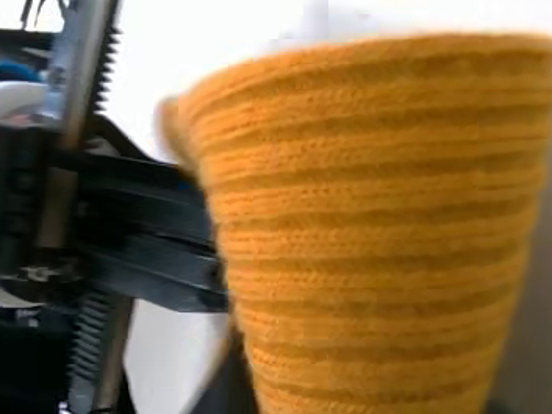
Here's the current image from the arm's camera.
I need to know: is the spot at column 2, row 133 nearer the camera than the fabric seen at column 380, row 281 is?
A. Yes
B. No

B

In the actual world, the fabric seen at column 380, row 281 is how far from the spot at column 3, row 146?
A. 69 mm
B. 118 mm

B

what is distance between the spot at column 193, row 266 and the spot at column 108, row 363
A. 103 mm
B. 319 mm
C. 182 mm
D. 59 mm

D

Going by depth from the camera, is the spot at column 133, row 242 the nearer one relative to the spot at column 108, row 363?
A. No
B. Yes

B

